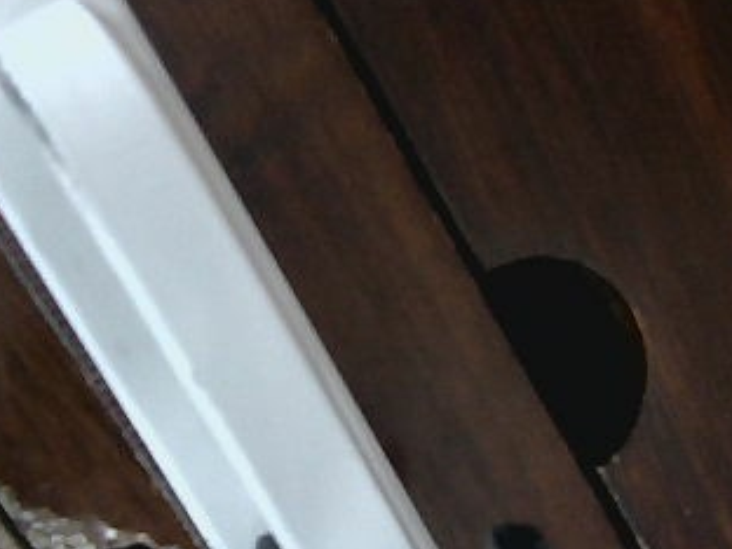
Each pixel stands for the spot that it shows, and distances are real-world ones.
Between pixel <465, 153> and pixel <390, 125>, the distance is 1.3cm.
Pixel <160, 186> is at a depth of 12.3cm.
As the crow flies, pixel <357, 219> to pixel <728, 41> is 6.8cm.
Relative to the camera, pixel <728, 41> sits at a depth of 18.1cm.
